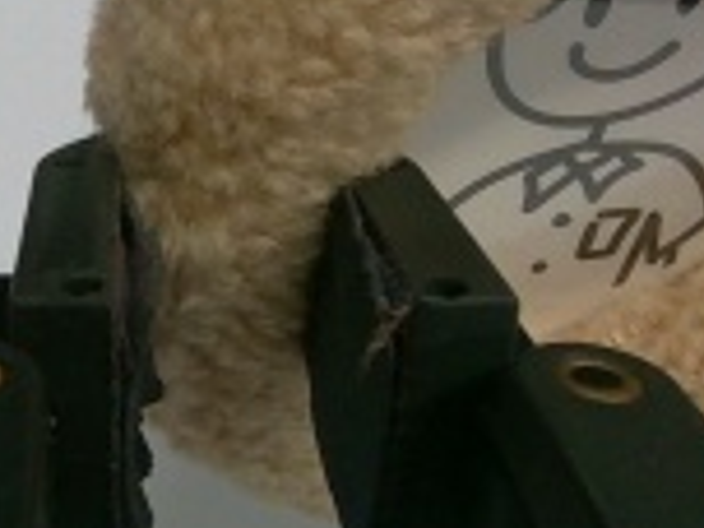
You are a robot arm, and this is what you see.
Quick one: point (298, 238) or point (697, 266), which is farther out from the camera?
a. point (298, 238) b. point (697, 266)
b.

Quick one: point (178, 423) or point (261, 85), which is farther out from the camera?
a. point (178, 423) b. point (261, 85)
a.

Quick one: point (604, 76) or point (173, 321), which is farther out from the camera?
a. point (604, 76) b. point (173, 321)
a.

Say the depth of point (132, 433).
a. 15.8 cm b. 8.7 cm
b.

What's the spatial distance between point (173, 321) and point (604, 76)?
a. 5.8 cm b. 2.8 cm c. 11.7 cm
a.

